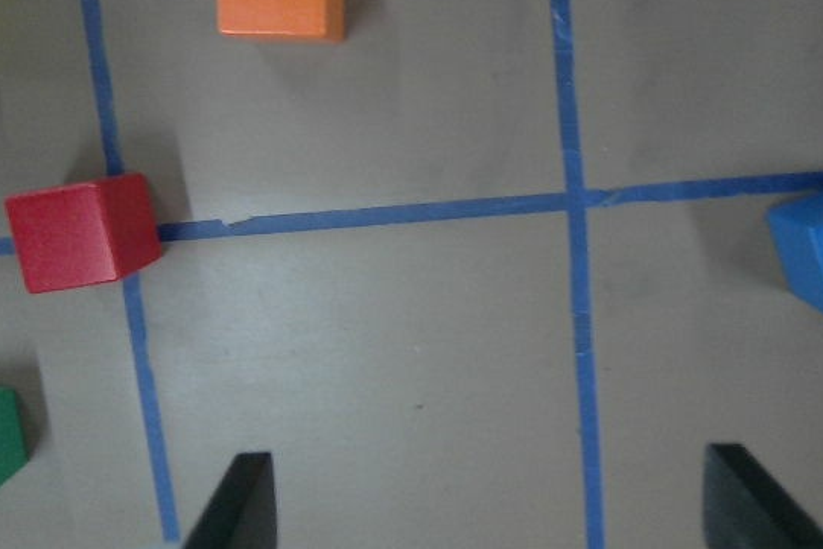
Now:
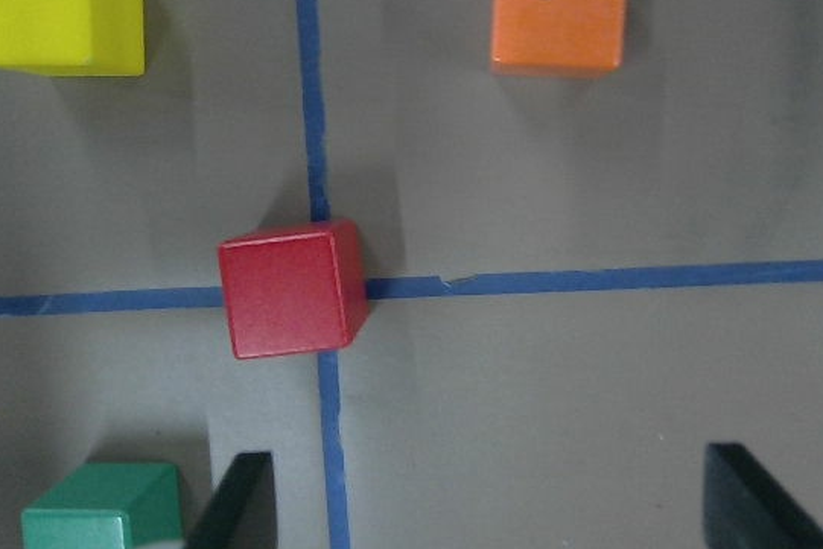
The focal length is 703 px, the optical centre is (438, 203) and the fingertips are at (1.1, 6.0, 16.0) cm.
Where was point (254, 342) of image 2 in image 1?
[42, 280]
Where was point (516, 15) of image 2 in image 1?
out of view
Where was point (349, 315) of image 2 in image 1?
[123, 254]
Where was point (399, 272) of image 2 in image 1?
[186, 218]
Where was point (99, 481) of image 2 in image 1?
out of view
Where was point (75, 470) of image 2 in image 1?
out of view
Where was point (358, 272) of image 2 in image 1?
[150, 219]
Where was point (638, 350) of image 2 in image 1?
[393, 276]
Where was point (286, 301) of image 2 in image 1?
[65, 245]
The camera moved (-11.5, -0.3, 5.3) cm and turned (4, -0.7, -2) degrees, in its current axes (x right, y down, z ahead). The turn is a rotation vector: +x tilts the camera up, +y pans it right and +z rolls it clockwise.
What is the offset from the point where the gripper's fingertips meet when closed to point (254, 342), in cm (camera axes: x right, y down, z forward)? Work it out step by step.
Same point in image 1: (42, 280)
Lens distortion: small
Without the rotation = (42, 280) rotated by (-4, 0.7, 2) degrees = (46, 316)
Shift in x = 46 - 254 = -208 px
Pixels from centre = 46 - 438 = -392 px
Depth = (focal length · move right - pixels from centre · move ahead) / shift = (703 · (-11.5) - (-392) · 5.3) / (-208) = (-8084.5 - (-2077.6)) / (-208) = -6006.9 / (-208) = 28.9 cm
Right of the camera = (x - centre x) · depth / focal length = (254 - 438) · 28.9 / 703 = -7.6 cm
Down from the camera = (y - centre y) · depth / focal length = (342 - 203) · 28.9 / 703 = 5.7 cm
Offset = (right, down, depth) - fingertips = (-7.6, 5.7, 28.9) - (1.1, 6.0, 16.0) = (-8.7, -0.3, 12.9) cm
Between the fingers? no
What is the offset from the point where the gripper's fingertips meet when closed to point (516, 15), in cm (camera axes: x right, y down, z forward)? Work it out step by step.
Same point in image 1: out of view, so can't triangulate
Depth by eye ≈ 27.0 cm
Right of the camera = (x - centre x) · depth / focal length = (516 - 438) · 27.0 / 703 = 3.0 cm
Down from the camera = (y - centre y) · depth / focal length = (15 - 203) · 27.0 / 703 = -7.2 cm
Offset = (right, down, depth) - fingertips = (3.0, -7.2, 27.0) - (1.1, 6.0, 16.0) = (1.9, -13.2, 11.0) cm
Between the fingers? no
